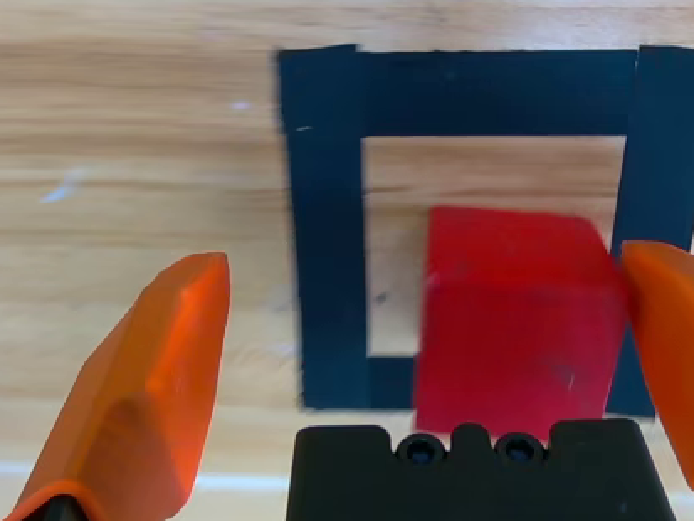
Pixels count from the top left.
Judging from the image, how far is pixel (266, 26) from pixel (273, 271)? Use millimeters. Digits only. 63
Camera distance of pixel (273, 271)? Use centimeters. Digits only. 17.9
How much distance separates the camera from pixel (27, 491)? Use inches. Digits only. 3.4
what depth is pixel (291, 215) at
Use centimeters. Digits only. 17.1
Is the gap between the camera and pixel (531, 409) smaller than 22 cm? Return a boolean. True
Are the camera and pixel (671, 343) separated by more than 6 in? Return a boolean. False
